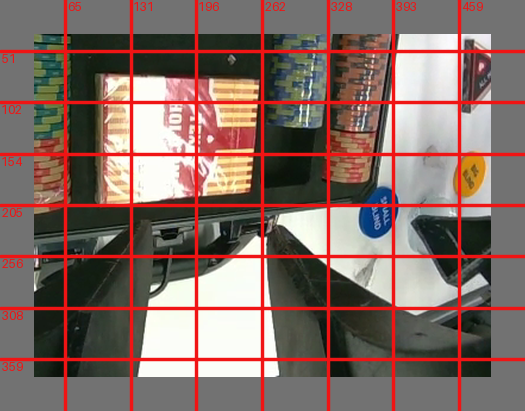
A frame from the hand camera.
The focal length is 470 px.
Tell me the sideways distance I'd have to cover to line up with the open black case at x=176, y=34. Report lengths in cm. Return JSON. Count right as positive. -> {"right_cm": -1.7}
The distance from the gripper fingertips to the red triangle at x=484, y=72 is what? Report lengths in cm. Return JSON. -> {"result_cm": 42.3}
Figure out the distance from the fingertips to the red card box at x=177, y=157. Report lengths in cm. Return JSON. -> {"result_cm": 10.1}
